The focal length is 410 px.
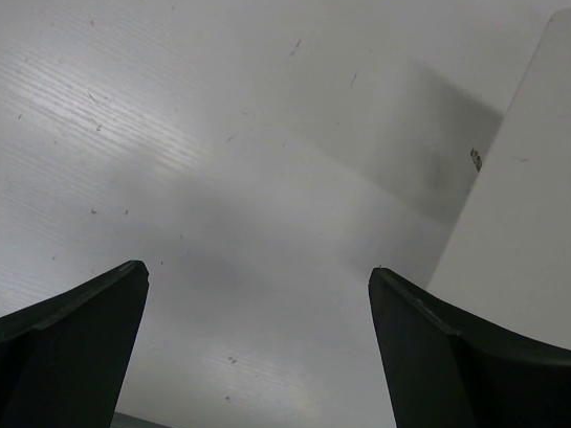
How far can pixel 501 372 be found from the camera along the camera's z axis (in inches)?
2.52

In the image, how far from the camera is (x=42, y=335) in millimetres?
82

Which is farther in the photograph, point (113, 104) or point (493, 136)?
point (493, 136)

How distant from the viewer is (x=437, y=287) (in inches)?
10.43

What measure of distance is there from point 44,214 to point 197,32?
0.196m

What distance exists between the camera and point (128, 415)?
1.212ft

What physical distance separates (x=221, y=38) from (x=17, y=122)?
178 mm

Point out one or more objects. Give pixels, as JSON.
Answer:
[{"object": "white side wall panel", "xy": [545, 181]}]

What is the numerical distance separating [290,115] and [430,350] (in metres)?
0.317

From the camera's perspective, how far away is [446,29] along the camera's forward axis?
1.401 feet

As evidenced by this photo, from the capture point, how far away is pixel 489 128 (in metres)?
0.462

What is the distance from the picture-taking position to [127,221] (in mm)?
347

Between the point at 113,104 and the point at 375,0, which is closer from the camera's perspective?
the point at 113,104

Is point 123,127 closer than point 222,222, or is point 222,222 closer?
point 123,127

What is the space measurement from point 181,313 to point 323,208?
0.167 m

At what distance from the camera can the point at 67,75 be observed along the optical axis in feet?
1.046

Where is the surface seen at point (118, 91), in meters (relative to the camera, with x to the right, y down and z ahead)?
(-0.136, -0.100, 0.333)

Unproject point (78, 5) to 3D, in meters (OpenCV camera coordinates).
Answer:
(-0.161, -0.161, 0.315)
